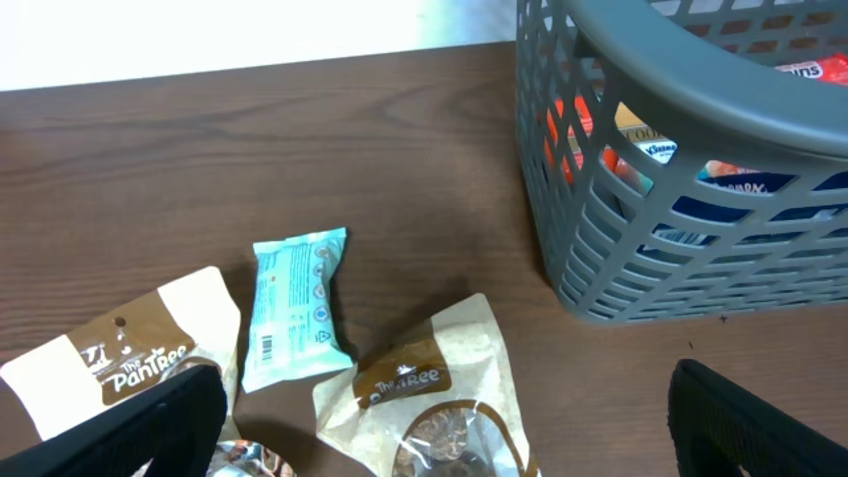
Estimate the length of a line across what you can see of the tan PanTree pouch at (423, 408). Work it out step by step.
Actual size ≈ 14.2 cm
Endpoints: (319, 437), (514, 383)
Apparent size = sqrt((514 - 319)^2 + (437 - 383)^2) = 202 px
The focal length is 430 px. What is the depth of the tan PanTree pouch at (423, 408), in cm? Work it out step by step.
Depth = focal length * actual size / apparent size = 430 * 14.2 / 202 = 30.2 cm
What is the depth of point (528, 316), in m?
0.362
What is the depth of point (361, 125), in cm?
47.9
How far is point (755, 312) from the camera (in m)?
0.351
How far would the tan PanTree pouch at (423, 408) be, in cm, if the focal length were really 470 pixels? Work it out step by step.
Depth = focal length * actual size / apparent size = 470 * 14.2 / 202 = 33.0 cm
